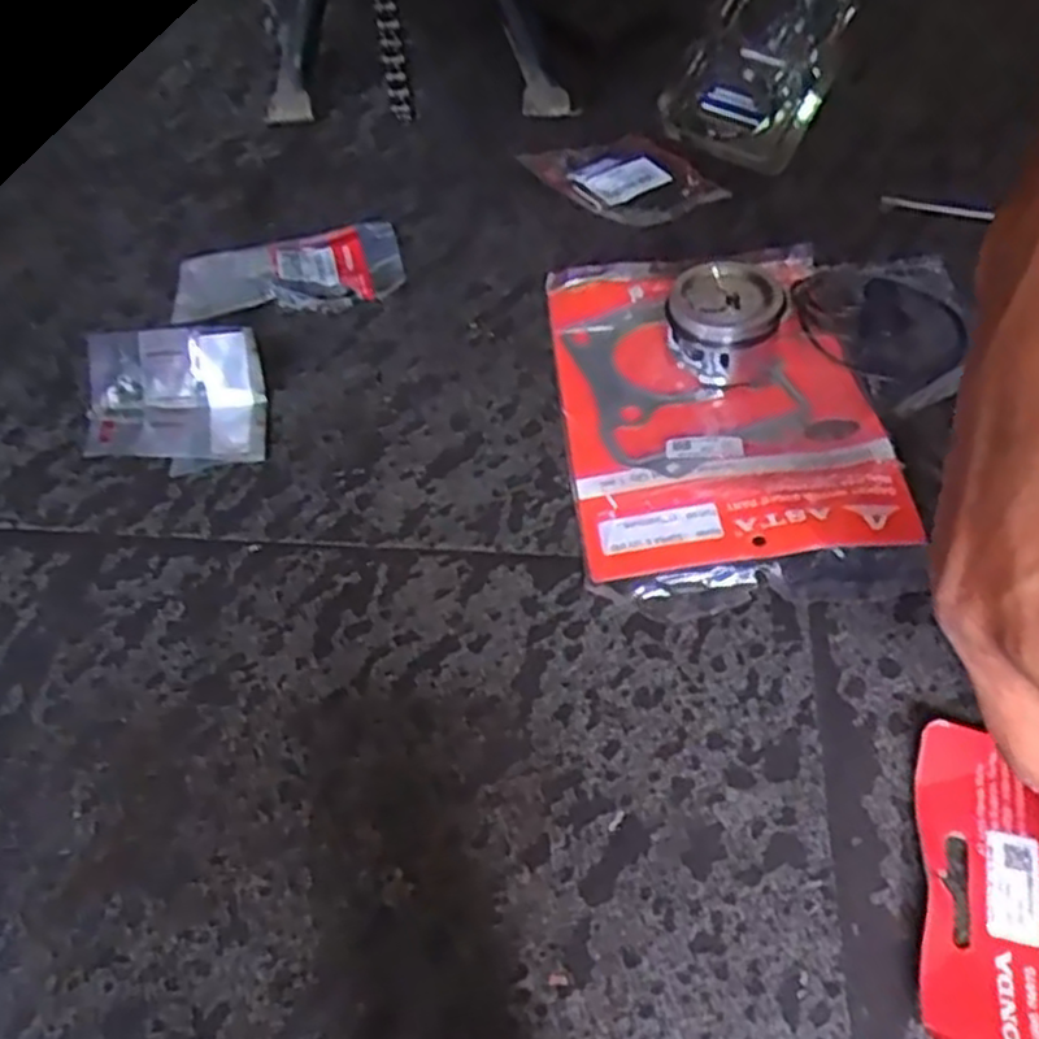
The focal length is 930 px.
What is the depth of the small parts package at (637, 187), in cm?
56.4
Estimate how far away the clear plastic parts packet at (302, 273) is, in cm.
52.4
